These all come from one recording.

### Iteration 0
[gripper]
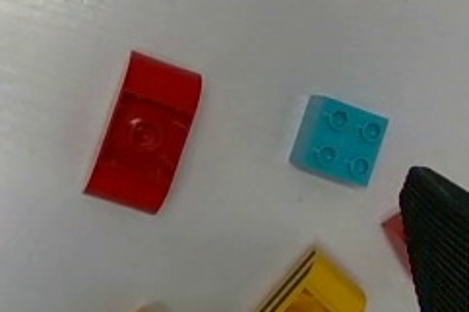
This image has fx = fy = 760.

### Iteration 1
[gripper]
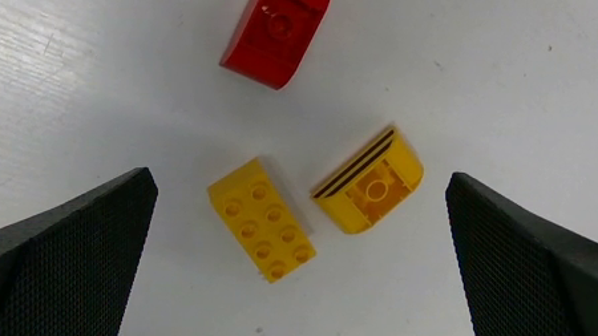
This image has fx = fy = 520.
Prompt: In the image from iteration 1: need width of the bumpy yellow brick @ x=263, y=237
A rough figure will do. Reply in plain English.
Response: Best guess: 32 mm.

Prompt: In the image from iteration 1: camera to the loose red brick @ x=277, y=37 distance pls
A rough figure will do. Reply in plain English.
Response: Roughly 244 mm.

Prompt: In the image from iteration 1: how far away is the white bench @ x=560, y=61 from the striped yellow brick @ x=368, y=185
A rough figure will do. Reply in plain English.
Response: 147 mm or so.

